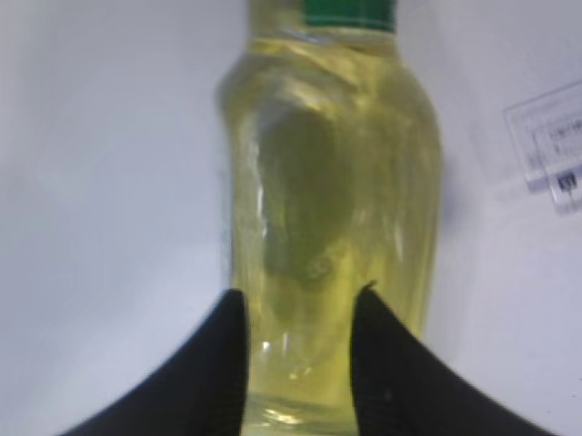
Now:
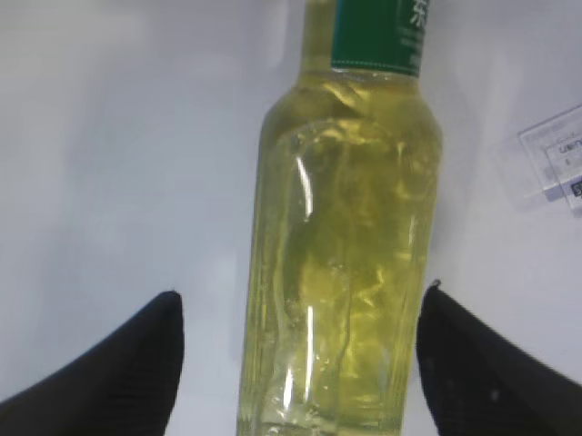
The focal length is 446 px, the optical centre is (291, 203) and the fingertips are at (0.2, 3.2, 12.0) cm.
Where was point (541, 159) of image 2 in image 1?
[526, 143]
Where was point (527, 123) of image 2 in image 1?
[515, 99]
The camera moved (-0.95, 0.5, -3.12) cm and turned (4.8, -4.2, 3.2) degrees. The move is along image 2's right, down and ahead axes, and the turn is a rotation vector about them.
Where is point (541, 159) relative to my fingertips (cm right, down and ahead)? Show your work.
Match in image 1: (526, 143)
Lens distortion: small
Without the rotation = (526, 143) rotated by (-4.8, 4.2, -3.2) degrees = (564, 165)
Disparity in x = 564 - 541 = 23 px
Pixels from centre = 564 - 291 = 273 px
Depth = (focal length * move right - pixels from centre * move ahead) / disparity = (446 * (-0.95) - 273 * (-3.12)) / 23 = (-423.7 - (-851.76)) / 23 = 428.06 / 23 = 18.6 cm
Right of the camera = (x - centre x) * depth / focal length = (541 - 291) * 18.6 / 446 = 10.4 cm
Down from the camera = (y - centre y) * depth / focal length = (159 - 203) * 18.6 / 446 = -1.8 cm
From the fingertips = (right, down, depth) - fingertips = (10.4, -1.8, 18.6) - (0.2, 3.2, 12.0) = (10.2, -5.0, 6.6) cm
Is that point where the fingertips would close? no
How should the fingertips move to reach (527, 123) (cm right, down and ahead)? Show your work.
Match in image 1: (515, 99)
Lens distortion: small
Without the rotation = (515, 99) rotated by (-4.8, 4.2, -3.2) degrees = (548, 121)
Disparity in x = 548 - 527 = 21 px
Pixels from centre = 548 - 291 = 257 px
Depth = (focal length * move right - pixels from centre * move ahead) / disparity = (446 * (-0.95) - 257 * (-3.12)) / 21 = (-423.7 - (-801.84)) / 21 = 378.14 / 21 = 18.0 cm
Right of the camera = (x - centre x) * depth / focal length = (527 - 291) * 18.0 / 446 = 9.5 cm
Down from the camera = (y - centre y) * depth / focal length = (123 - 203) * 18.0 / 446 = -3.2 cm
From the fingertips = (right, down, depth) - fingertips = (9.5, -3.2, 18.0) - (0.2, 3.2, 12.0) = (9.3, -6.4, 6.0) cm
Is that point where the fingertips would close? no
